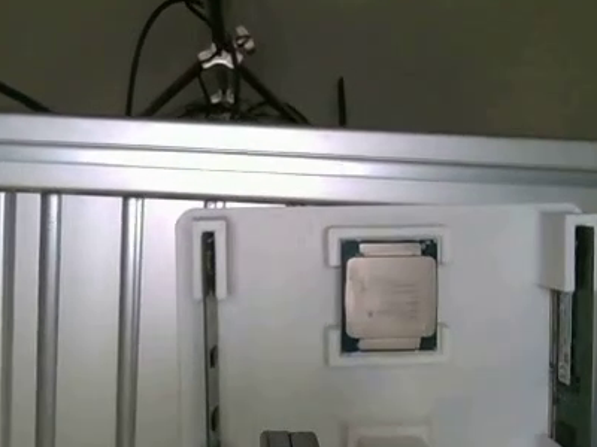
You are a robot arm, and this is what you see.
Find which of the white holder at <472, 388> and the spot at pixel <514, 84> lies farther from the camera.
the spot at pixel <514, 84>

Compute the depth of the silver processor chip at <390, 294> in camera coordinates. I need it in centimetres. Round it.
27 centimetres

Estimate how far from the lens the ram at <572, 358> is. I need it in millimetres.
280 millimetres

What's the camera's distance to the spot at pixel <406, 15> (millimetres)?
1177 millimetres

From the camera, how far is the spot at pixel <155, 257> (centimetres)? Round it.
28 centimetres

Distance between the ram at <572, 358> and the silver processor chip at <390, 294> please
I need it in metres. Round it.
0.09 metres

